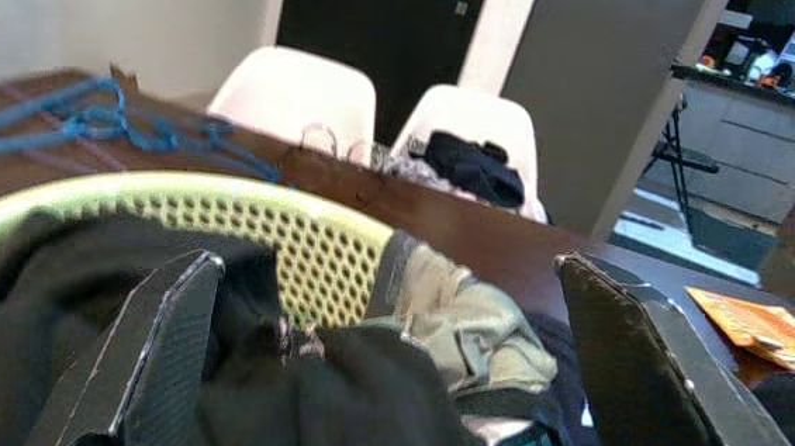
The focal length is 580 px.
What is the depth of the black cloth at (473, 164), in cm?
112.7
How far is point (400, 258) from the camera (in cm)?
39.3
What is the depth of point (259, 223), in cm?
42.2
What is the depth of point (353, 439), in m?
0.163
